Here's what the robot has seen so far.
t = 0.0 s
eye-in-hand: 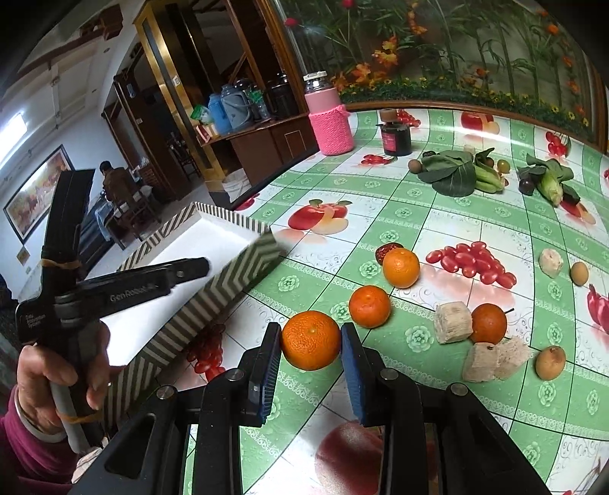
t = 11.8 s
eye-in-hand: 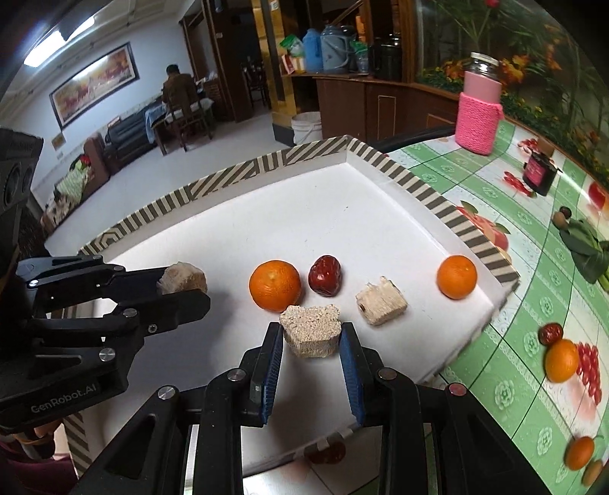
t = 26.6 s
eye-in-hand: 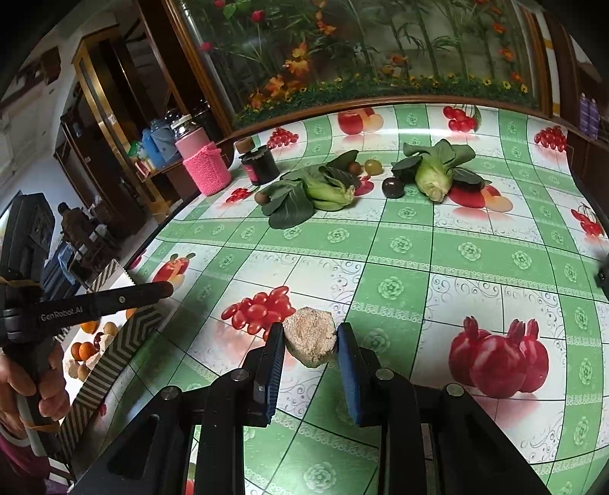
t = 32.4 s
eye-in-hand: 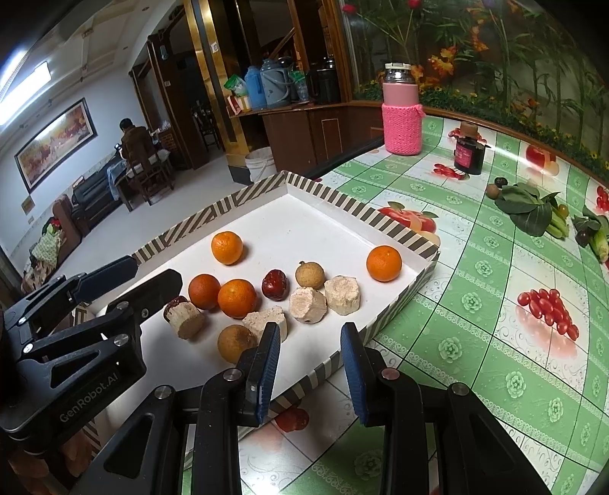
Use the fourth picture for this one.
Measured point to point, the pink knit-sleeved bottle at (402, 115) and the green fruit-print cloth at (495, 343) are 388 mm apart.
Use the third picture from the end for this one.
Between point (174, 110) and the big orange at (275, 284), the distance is 3220 mm.
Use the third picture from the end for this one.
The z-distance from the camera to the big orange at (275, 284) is 135 mm.
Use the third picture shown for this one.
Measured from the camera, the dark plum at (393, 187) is 256 mm away.
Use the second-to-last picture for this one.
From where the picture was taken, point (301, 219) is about 285 mm away.
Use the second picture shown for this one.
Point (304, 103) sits 1631 mm from the camera.
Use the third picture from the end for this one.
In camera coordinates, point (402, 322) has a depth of 142 mm.
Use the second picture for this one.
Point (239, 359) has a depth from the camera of 134 mm.
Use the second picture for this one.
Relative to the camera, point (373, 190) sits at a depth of 222 mm.
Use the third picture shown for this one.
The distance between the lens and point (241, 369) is 80 mm.
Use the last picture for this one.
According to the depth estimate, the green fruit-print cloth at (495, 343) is 138 mm from the camera.
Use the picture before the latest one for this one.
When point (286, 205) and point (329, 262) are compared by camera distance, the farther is point (286, 205).
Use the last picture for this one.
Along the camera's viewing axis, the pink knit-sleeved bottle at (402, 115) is 328 mm out.
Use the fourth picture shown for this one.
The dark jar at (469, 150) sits 294 mm from the camera.
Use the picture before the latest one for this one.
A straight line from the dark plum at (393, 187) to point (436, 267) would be 122 mm long.
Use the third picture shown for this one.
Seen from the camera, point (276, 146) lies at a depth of 498 mm.
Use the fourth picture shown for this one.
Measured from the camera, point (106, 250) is 2023 mm away.
